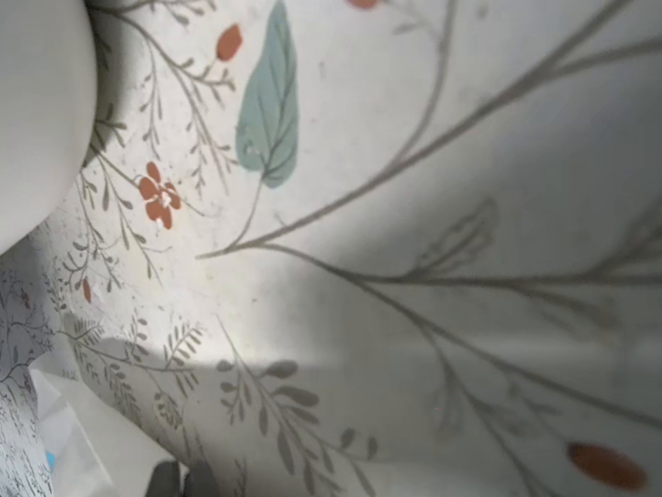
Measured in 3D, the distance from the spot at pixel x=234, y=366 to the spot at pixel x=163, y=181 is 2 in.
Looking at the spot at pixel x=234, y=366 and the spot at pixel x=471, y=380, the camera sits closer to the spot at pixel x=471, y=380.
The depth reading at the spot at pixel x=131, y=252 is 6 in.
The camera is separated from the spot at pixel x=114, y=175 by 5 in.
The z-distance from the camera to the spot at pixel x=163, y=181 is 5 in.
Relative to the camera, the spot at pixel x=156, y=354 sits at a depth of 6 in.
